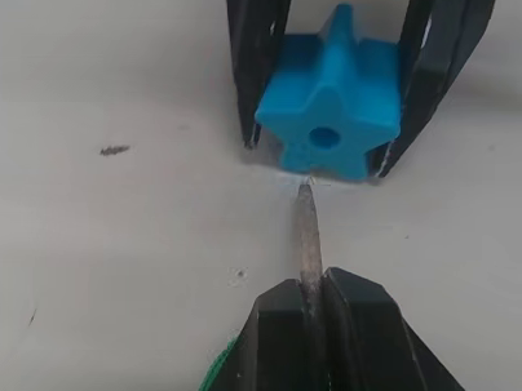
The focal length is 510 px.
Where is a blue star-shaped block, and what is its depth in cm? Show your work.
Pixel: (330, 105)
Edges: (276, 71), (399, 118)
Size in the image = √((399 − 276)² + (118 − 71)²) = 132 px
Physical size ≈ 2.9 cm
Depth = focal length × physical size / size in the image = 510 × 2.9 / 132 = 11.2 cm
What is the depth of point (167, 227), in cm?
11.9
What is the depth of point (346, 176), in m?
0.125
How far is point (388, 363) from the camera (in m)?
0.066
